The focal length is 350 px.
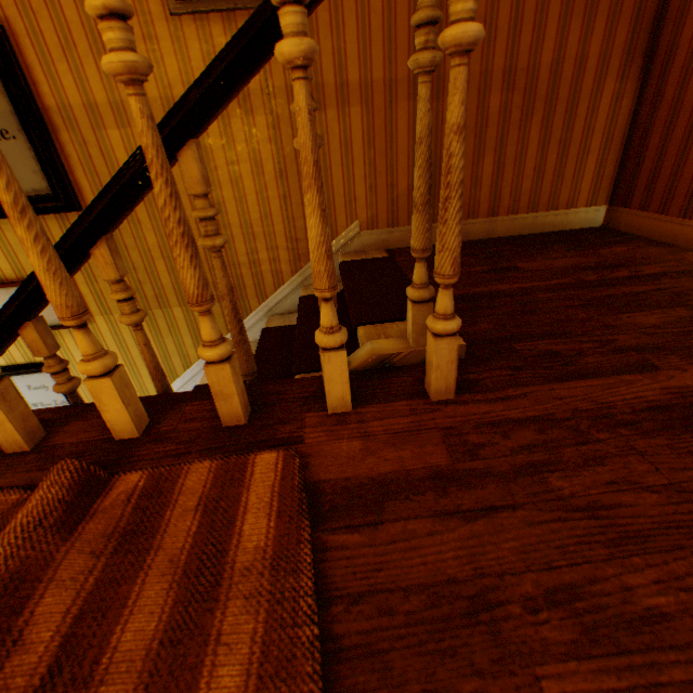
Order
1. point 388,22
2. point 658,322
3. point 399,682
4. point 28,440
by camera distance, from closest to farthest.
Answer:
point 399,682, point 28,440, point 658,322, point 388,22

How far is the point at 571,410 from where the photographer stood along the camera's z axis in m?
1.04

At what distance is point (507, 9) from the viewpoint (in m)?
2.16

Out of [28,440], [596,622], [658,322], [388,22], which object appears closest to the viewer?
[596,622]

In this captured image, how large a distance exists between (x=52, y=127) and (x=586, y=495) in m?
3.36

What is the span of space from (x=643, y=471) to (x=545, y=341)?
646 millimetres

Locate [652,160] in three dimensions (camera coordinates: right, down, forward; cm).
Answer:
(211, -128, 239)

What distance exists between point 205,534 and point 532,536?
27.9 inches

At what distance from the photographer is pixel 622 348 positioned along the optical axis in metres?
1.31

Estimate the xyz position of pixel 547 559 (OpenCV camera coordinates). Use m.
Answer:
(0.40, 0.42, 0.69)

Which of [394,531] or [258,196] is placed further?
[258,196]

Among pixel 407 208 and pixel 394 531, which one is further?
pixel 407 208

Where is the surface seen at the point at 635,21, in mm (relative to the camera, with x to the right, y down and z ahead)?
(1869, -2107, 2244)

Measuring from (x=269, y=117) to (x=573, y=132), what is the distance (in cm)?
219

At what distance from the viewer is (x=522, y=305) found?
1.70 meters

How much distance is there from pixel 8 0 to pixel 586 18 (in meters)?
3.46

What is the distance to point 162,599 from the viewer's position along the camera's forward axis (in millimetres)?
664

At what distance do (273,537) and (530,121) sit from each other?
303cm

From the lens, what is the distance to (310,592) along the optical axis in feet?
2.14

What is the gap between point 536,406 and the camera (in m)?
1.07

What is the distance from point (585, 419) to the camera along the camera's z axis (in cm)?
101

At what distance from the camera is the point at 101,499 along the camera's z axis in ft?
2.83

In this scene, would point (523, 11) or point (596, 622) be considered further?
point (523, 11)
